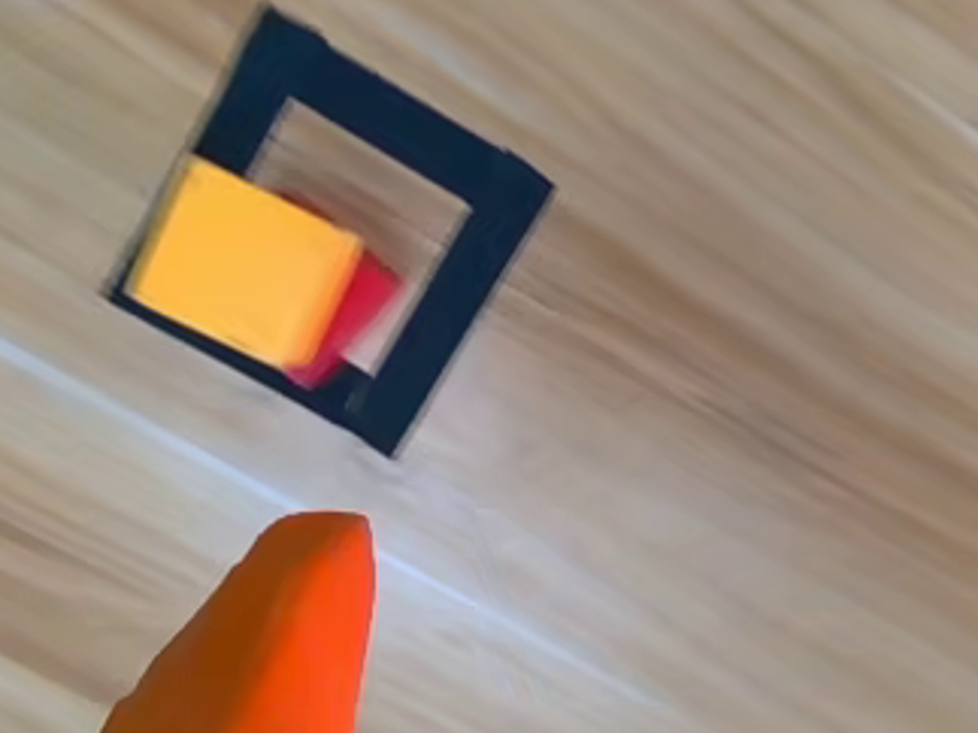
Looking through the camera, the yellow cube is about 0.292 m away.
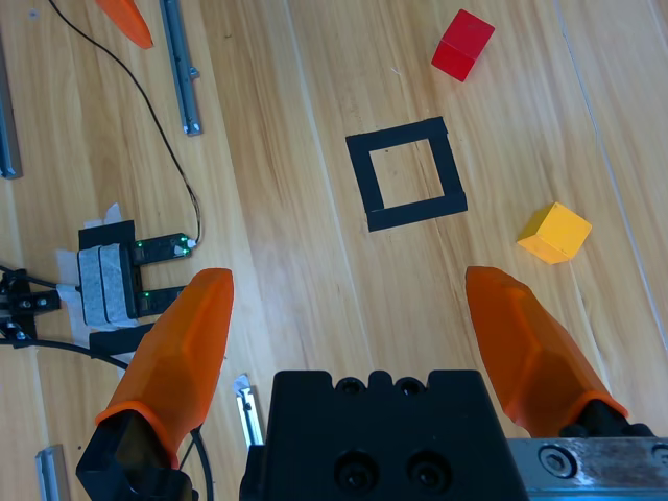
Looking through the camera, the red cube at [467, 36] is about 0.390 m away.
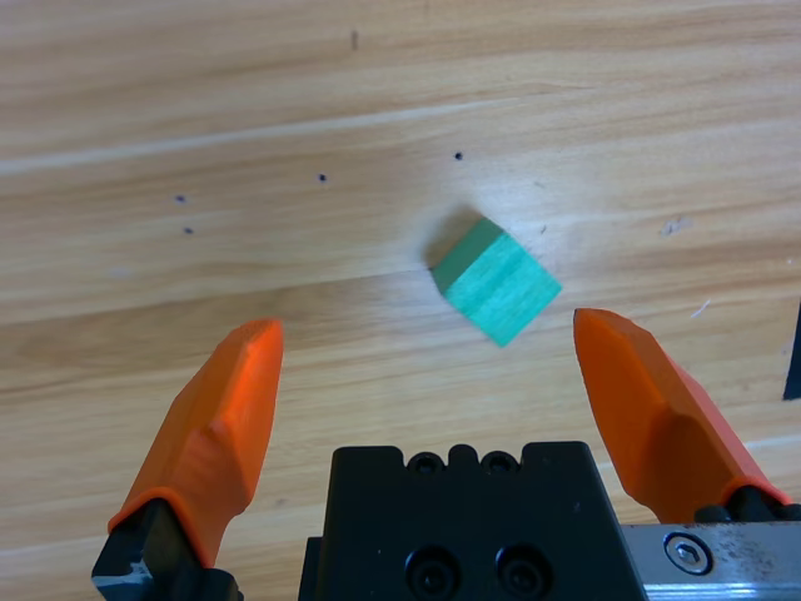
Looking through the camera, the teal-green cube is about 0.218 m away.
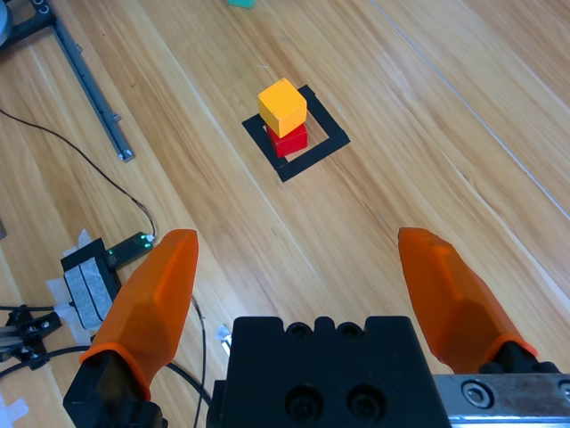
Looking through the camera, the red cube at [296, 140] is about 0.419 m away.
